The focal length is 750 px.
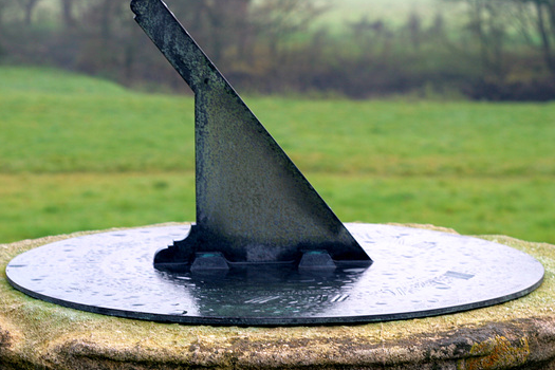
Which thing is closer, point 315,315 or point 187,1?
point 315,315

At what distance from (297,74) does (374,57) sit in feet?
6.54

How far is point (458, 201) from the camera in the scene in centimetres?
856

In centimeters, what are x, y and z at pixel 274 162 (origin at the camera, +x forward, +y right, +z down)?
(282, -1, -9)

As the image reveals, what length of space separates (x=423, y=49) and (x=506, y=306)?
17003 millimetres

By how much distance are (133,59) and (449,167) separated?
10.7 meters

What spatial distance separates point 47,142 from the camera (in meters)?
11.9

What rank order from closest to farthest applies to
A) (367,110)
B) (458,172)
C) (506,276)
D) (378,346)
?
(378,346) → (506,276) → (458,172) → (367,110)

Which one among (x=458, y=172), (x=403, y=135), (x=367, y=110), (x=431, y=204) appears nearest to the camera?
(x=431, y=204)

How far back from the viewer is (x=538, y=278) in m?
2.78

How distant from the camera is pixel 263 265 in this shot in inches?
115

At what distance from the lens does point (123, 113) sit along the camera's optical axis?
14331 mm

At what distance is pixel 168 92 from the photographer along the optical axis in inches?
717

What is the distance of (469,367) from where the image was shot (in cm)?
220

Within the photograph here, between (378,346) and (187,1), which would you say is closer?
(378,346)

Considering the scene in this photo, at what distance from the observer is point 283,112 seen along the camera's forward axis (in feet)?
49.8

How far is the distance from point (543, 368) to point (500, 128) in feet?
38.6

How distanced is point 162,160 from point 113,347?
901cm

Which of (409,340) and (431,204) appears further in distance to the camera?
(431,204)

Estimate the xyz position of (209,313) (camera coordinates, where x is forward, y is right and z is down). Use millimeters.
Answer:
(2316, -208, 396)

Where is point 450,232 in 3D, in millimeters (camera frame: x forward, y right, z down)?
(4071, 931, 253)

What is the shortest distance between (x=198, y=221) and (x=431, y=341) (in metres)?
1.07

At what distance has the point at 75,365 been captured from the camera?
85.6 inches
